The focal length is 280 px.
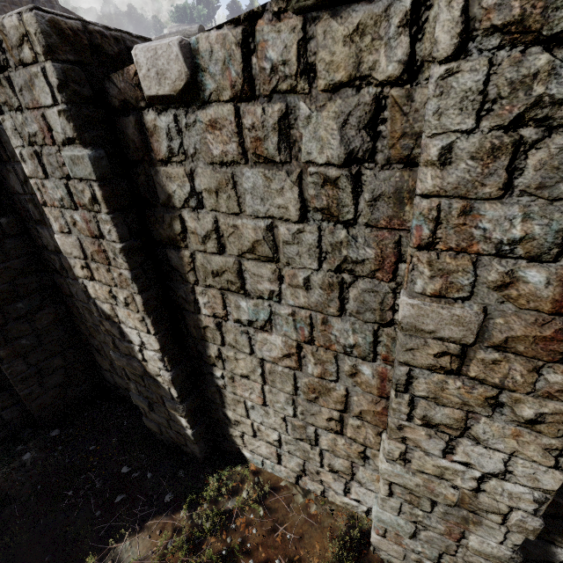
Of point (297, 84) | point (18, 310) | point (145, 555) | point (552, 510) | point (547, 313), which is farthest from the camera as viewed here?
point (18, 310)

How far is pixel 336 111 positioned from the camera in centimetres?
201

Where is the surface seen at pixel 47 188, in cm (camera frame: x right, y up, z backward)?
(-275, 109, -330)

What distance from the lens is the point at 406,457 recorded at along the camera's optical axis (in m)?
2.77

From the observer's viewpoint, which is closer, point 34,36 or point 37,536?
point 34,36

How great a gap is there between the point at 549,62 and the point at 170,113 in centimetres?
265

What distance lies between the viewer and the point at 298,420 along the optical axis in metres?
3.94

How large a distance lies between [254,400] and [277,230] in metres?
2.74

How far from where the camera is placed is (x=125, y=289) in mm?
3570

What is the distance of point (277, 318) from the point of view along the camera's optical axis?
3.21 metres

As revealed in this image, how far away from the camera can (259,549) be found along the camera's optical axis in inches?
160

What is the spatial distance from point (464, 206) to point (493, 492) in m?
2.61

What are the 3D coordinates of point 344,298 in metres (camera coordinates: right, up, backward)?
(0.60, -0.16, -2.70)

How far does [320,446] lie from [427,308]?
3001 mm

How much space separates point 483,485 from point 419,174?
2774 mm

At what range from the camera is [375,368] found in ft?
9.62

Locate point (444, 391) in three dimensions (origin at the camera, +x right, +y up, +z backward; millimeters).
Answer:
(1296, -877, -2236)

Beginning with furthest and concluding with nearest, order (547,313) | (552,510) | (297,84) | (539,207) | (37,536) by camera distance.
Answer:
1. (37,536)
2. (552,510)
3. (297,84)
4. (547,313)
5. (539,207)

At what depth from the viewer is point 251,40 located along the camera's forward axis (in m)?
2.04

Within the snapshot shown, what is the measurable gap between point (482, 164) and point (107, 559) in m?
6.42

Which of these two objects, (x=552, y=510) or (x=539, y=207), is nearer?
(x=539, y=207)

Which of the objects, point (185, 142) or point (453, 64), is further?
point (185, 142)

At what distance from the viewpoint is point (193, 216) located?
305cm
